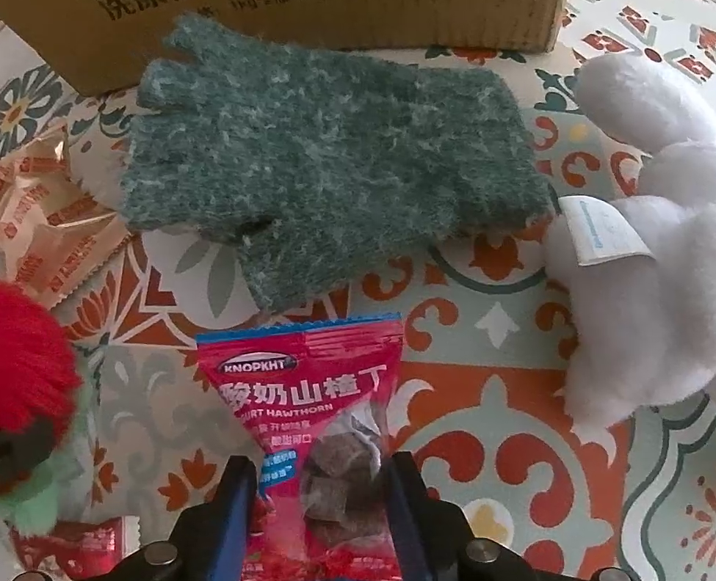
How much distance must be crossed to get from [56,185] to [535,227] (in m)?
0.184

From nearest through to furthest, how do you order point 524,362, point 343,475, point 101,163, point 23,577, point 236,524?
point 23,577
point 236,524
point 343,475
point 524,362
point 101,163

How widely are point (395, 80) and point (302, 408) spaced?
0.354 ft

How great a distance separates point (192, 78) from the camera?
129 millimetres

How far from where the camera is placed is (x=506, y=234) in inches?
5.63

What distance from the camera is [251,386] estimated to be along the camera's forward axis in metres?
0.113

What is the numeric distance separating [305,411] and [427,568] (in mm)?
52

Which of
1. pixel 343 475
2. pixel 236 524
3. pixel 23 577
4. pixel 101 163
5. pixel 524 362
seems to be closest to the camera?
pixel 23 577

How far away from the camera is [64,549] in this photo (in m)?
0.112

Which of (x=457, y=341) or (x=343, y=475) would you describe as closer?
(x=343, y=475)

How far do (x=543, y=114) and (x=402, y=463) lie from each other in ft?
0.448

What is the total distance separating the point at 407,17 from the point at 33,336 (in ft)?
0.575

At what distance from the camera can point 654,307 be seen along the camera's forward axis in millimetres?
81

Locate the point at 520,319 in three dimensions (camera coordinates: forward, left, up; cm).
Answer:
(13.4, -5.0, -0.8)

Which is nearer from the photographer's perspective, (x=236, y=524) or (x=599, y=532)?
(x=236, y=524)

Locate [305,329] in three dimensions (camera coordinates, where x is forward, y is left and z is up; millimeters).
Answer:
(122, 14, -11)

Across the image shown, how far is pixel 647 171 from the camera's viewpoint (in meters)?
0.113

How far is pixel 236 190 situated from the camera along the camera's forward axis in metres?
0.123

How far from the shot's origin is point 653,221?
0.087 metres

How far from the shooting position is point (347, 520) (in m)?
0.106

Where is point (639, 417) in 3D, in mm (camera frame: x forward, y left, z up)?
(119, -90, -36)

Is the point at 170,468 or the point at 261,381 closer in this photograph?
the point at 261,381

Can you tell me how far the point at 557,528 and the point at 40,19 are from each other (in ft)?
0.903
